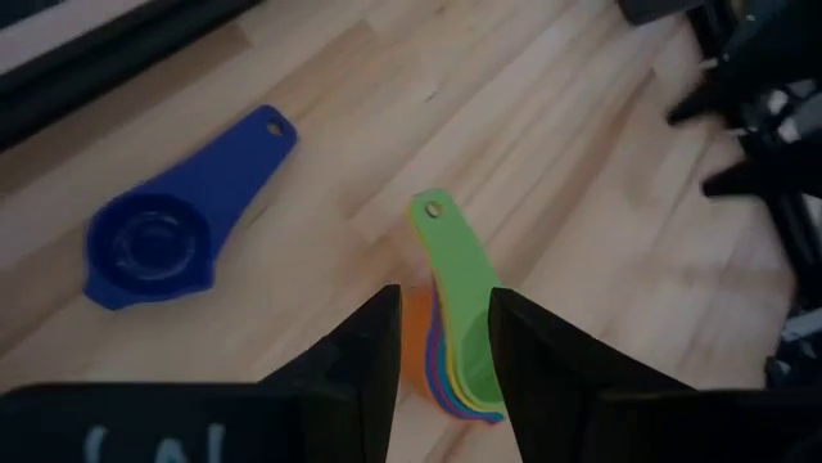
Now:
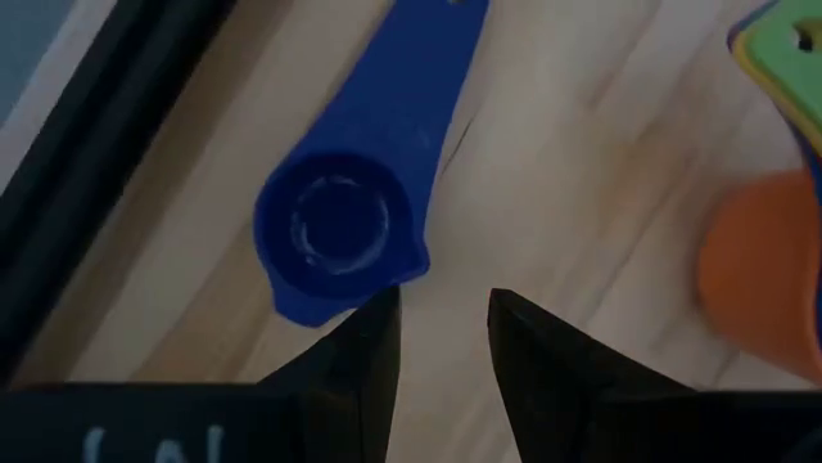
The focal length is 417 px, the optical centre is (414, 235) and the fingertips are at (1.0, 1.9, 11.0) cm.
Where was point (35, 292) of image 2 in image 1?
out of view
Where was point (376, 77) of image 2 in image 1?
[216, 163]
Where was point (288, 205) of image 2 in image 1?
[119, 222]
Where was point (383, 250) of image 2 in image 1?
[183, 270]
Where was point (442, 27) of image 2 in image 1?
[266, 147]
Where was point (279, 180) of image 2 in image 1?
[119, 204]
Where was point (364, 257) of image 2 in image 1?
[167, 272]
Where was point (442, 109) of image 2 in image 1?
[249, 190]
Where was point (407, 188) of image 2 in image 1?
[214, 233]
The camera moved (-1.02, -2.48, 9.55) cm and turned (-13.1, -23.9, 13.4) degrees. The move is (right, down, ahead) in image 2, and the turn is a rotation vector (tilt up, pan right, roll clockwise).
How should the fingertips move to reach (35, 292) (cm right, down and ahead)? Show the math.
Same point in image 1: out of view, so can't triangulate
Depth by eye: about 13.3 cm
Right of the camera = (x - centre x) * depth / focal length = (35 - 414) * 13.3 / 417 = -12.1 cm
Down from the camera = (y - centre y) * depth / focal length = (292 - 235) * 13.3 / 417 = 1.8 cm
Offset = (right, down, depth) - fingertips = (-12.1, 1.8, 13.3) - (1.0, 1.9, 11.0) = (-13.1, -0.1, 2.3) cm
Between the fingers? no
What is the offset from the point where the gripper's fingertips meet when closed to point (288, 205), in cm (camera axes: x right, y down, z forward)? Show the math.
Same point in image 1: (119, 222)
Lens distortion: small, but the parallax is too slight for a reliable depth
Depth by eye: about 14.2 cm
Right of the camera = (x - centre x) * depth / focal length = (288 - 414) * 14.2 / 417 = -4.3 cm
Down from the camera = (y - centre y) * depth / focal length = (205 - 235) * 14.2 / 417 = -1.0 cm
Offset = (right, down, depth) - fingertips = (-4.3, -1.0, 14.2) - (1.0, 1.9, 11.0) = (-5.3, -2.9, 3.2) cm
Between the fingers? no
